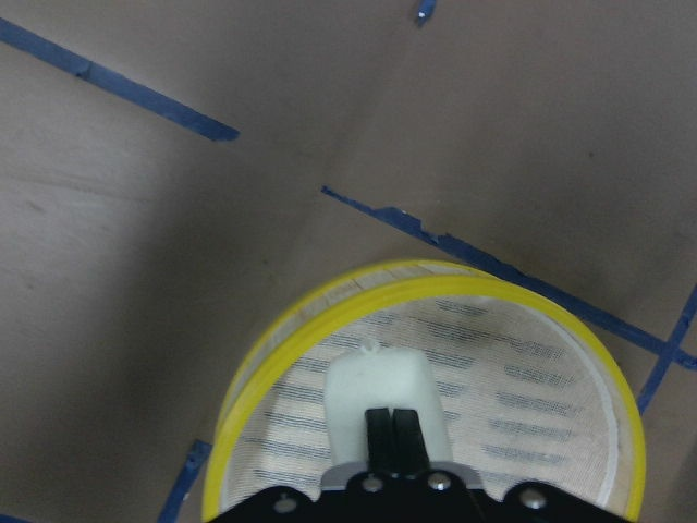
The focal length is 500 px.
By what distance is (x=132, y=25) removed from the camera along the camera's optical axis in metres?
0.25

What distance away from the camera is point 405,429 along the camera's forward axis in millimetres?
143

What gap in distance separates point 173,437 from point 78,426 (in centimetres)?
4.9

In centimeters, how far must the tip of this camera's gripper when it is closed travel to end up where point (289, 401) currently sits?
9.5

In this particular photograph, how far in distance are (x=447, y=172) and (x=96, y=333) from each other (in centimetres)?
20.7

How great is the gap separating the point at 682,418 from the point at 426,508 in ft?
1.02

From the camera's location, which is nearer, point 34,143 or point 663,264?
point 34,143

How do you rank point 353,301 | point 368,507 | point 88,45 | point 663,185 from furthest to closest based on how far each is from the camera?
point 663,185 > point 88,45 > point 353,301 > point 368,507

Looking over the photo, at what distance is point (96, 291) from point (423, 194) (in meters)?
0.18

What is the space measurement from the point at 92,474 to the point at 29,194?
0.15 meters

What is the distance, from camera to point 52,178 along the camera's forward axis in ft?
0.82

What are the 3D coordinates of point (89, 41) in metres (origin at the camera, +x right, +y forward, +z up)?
(-0.127, 0.244, 0.107)

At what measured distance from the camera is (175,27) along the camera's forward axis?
0.25 metres

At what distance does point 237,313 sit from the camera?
0.27m

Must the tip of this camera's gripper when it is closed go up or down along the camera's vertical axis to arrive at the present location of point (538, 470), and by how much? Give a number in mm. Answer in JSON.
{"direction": "down", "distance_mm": 56}

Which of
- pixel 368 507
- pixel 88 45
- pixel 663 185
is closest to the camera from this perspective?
pixel 368 507

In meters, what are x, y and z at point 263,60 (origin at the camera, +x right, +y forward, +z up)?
(-0.045, 0.259, 0.104)

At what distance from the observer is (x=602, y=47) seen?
289 millimetres

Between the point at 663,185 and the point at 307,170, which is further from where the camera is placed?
the point at 663,185

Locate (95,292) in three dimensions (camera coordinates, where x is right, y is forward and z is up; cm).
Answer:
(-13.2, 26.0, -1.5)

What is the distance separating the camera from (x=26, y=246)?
25.1cm

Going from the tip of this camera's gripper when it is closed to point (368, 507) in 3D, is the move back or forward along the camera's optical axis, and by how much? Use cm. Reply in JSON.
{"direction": "back", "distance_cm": 5.4}

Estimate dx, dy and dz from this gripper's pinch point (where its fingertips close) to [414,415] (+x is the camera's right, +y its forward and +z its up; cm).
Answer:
(0.7, -0.8, 1.2)

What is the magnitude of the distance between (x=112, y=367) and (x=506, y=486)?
0.22m

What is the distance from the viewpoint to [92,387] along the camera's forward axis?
0.27m

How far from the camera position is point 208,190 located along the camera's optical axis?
0.861 ft

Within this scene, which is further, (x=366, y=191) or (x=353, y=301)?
(x=366, y=191)
